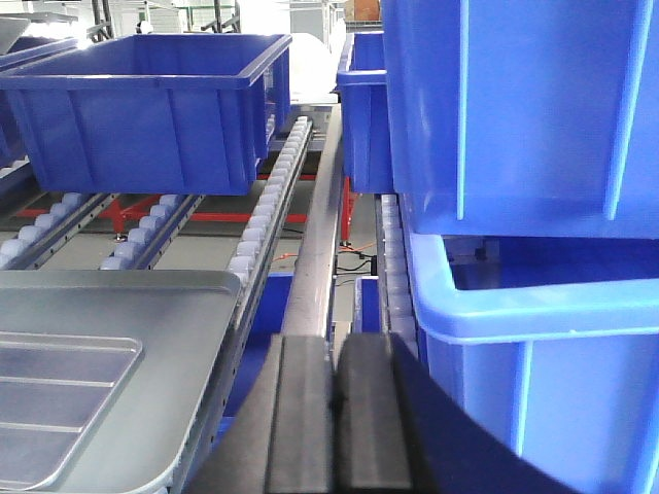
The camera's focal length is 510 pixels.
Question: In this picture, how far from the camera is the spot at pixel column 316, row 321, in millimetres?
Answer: 422 millimetres or so.

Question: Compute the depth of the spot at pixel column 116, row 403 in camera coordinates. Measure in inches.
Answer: 14.6 inches or so.

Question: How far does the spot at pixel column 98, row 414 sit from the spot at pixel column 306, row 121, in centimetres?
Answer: Around 81.2 centimetres, point to point.

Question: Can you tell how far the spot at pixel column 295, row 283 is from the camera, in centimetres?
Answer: Somewhere near 48.5 centimetres.

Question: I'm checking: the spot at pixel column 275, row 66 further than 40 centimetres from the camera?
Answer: Yes.

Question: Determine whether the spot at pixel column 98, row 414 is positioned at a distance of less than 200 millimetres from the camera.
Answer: No.

